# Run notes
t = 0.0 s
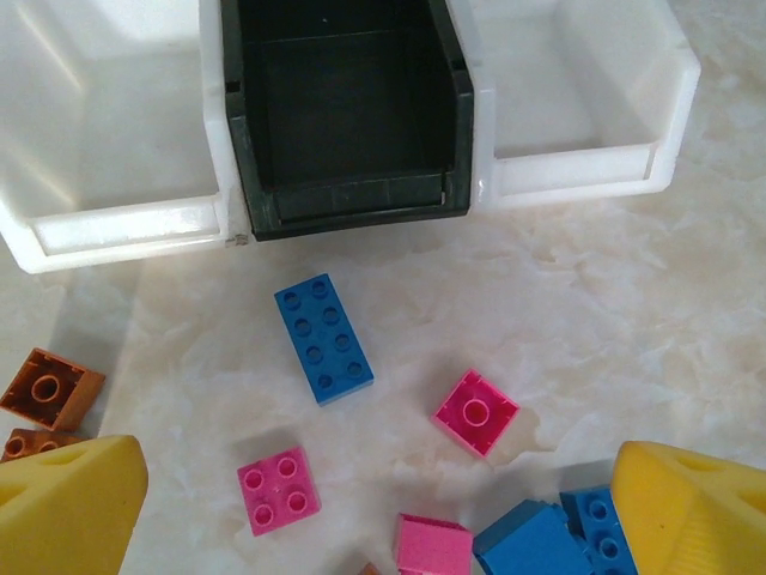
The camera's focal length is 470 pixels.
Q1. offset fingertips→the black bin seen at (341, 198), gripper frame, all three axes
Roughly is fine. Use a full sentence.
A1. My fingers reach the black bin seen at (341, 198) once I move 1 in to the left, 0 in up and 7 in forward.

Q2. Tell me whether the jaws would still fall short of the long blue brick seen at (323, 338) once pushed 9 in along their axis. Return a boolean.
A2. False

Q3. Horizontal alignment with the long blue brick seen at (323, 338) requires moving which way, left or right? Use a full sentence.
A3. Relative to my fingers, the long blue brick seen at (323, 338) is on my left.

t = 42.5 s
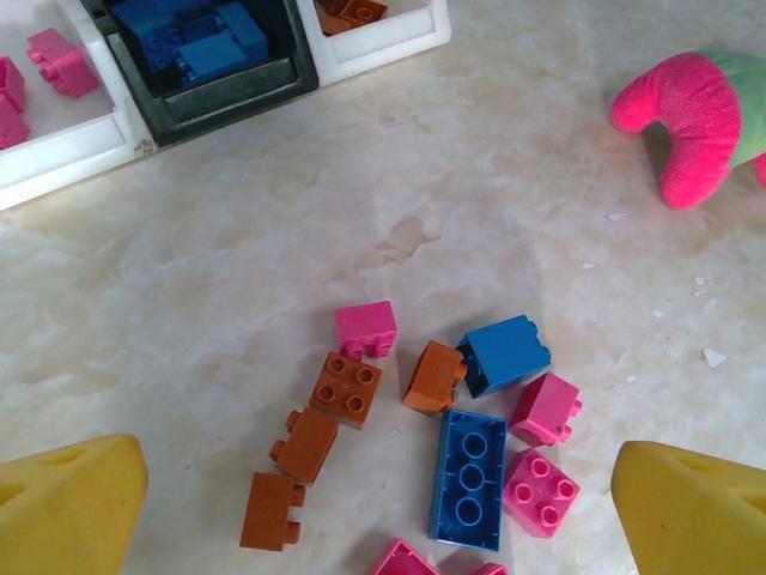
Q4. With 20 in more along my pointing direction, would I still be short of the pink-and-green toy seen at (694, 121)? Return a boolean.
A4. False

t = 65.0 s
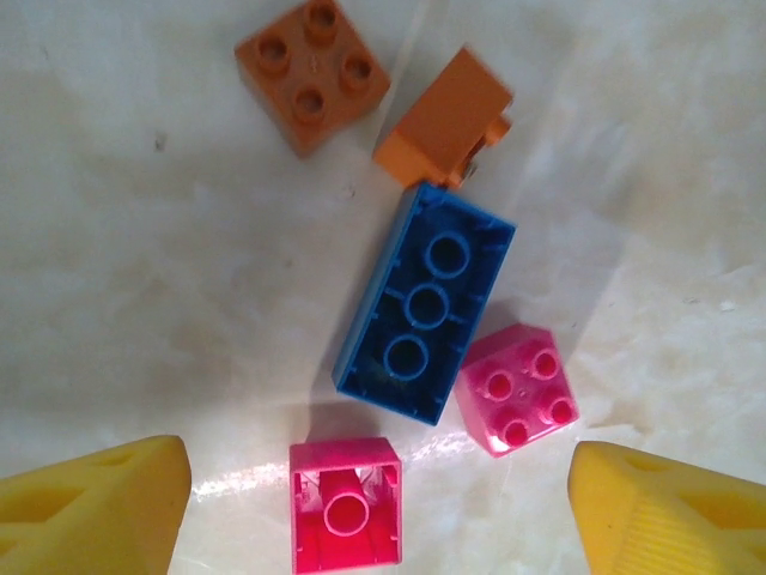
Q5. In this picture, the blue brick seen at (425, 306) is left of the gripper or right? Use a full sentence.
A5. In this image, the blue brick seen at (425, 306) sits on the gripper's right.

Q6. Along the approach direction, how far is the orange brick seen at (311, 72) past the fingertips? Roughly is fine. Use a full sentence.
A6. In the pointing direction, the distance still to close between the jaws and the orange brick seen at (311, 72) is 3 in.

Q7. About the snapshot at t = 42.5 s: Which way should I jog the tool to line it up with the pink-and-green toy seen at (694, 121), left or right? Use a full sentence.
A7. The pink-and-green toy seen at (694, 121) is positioned to the gripper's right.

